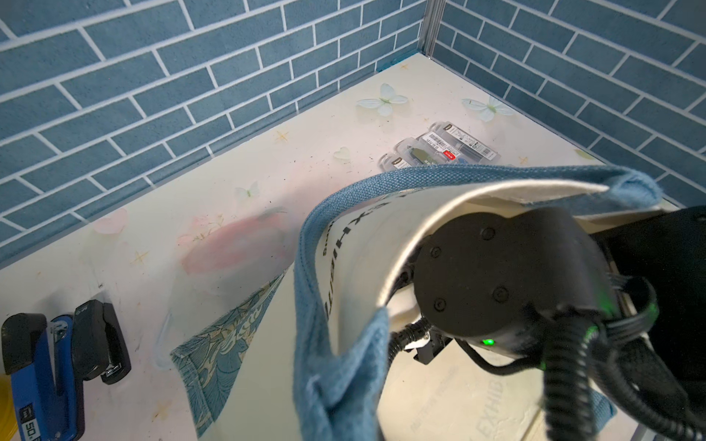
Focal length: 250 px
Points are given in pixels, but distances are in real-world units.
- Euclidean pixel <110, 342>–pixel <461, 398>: 42.7 centimeters
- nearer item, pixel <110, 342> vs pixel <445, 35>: Pixel <110, 342>
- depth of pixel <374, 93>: 59.3 centimeters
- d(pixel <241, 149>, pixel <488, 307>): 52.1 centimeters
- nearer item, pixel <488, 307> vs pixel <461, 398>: Pixel <488, 307>
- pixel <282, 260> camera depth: 39.2 centimeters
